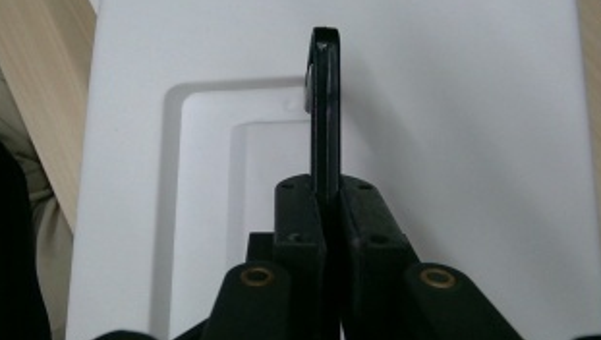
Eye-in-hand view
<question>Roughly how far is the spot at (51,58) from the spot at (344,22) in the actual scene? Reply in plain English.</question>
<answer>A string stretched from the spot at (51,58) to the spot at (344,22) would measure 335 mm.</answer>
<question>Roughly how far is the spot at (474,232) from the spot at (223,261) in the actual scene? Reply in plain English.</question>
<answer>A string stretched from the spot at (474,232) to the spot at (223,261) would measure 77 mm.</answer>
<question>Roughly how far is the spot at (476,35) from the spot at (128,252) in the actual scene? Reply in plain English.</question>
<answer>A string stretched from the spot at (476,35) to the spot at (128,252) would measure 132 mm.</answer>
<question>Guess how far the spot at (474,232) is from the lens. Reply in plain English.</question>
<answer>Looking through the camera, the spot at (474,232) is about 120 mm away.</answer>
